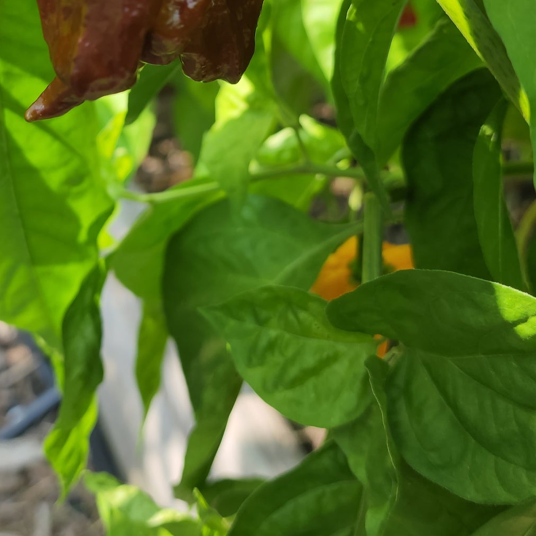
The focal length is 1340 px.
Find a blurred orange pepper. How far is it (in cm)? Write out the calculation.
Position in the image: (345, 262)
Endpoints: (311, 288), (410, 247)
Apparent size = sqrt((410 - 311)^2 + (288 - 247)^2) = 107 px
Physical size: about 3.0 cm
Distance from the camera = focal length * physical size / apparent size = 1340 * 3.0 / 107 = 37.6 cm
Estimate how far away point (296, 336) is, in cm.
26.4
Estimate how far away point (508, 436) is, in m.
0.23
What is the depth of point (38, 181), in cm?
29.1
